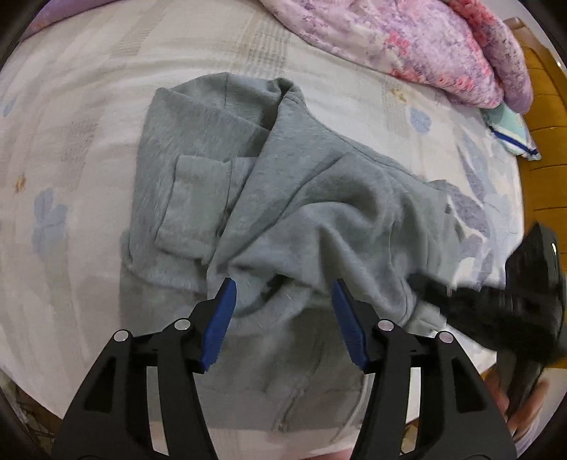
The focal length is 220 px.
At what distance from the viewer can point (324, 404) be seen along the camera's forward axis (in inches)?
8.73

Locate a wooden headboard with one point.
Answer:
[542,117]

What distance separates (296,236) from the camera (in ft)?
0.56

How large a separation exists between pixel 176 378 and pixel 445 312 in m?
0.20

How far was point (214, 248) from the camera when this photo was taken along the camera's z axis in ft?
0.62

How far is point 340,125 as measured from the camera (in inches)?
9.40

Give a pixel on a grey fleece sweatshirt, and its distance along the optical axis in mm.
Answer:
[283, 197], 188 mm

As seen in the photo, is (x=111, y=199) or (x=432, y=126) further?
(x=432, y=126)

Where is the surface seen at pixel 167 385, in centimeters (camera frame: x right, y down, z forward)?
(-3.5, 4.8, 4.4)

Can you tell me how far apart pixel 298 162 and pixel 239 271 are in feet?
0.36

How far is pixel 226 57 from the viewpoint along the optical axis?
20.8cm

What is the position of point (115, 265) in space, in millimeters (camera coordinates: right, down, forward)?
(-172, 40, 167)

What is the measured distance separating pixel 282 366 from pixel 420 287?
0.17m

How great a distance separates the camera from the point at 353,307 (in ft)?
0.30

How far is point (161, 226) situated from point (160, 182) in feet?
0.14

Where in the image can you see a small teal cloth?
(510,130)

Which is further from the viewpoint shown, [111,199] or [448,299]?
[111,199]

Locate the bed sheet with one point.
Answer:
(88, 105)

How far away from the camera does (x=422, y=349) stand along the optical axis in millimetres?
61

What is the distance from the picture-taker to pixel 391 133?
27.3cm

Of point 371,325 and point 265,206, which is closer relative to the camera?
point 371,325
